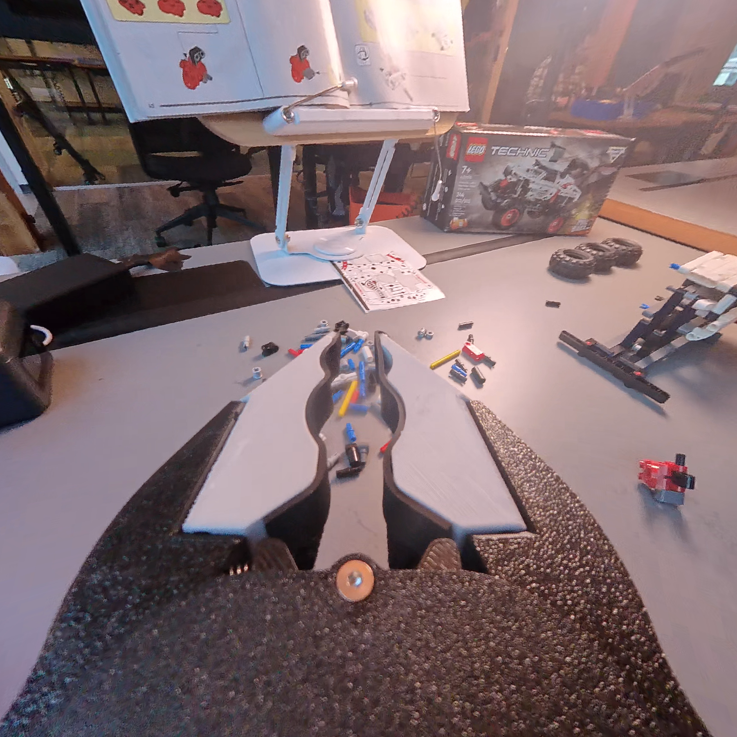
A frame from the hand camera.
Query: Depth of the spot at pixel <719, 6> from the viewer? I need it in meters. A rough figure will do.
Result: Approximately 1.93 meters.
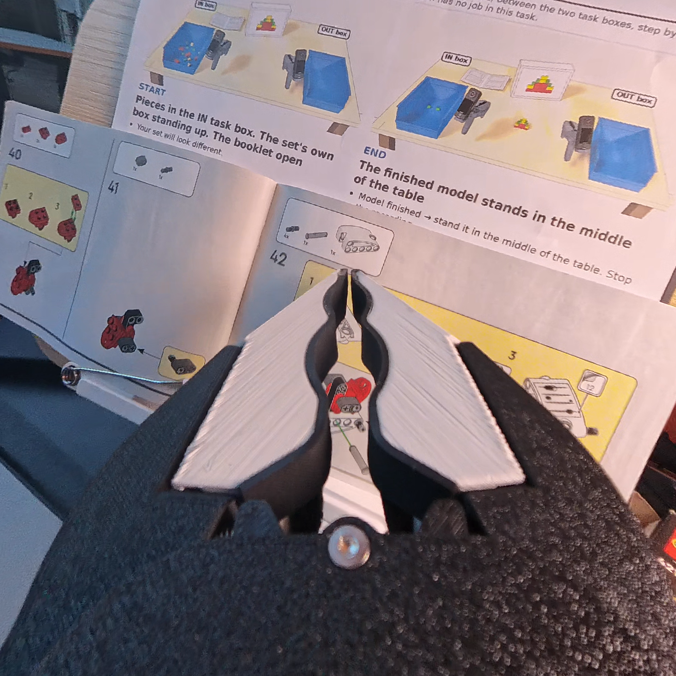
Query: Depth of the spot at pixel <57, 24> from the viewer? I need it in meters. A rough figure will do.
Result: Approximately 4.34 meters.
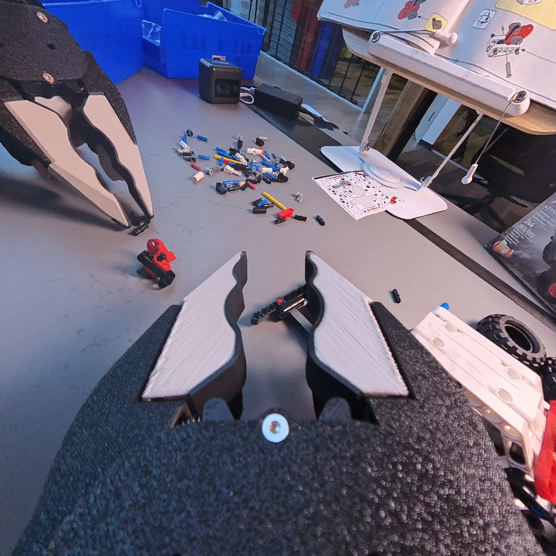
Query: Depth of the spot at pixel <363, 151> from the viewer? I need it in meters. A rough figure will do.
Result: Approximately 0.47 meters.
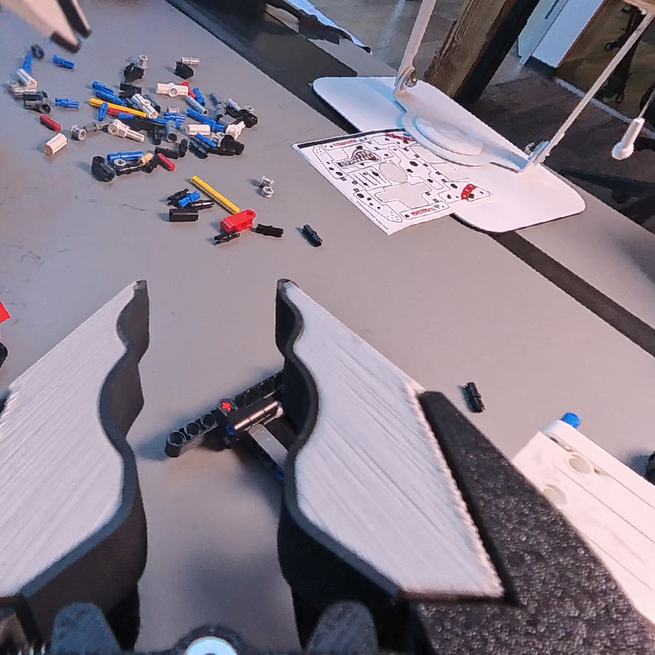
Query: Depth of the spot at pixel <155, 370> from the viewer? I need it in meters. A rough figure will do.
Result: Approximately 0.22 meters.
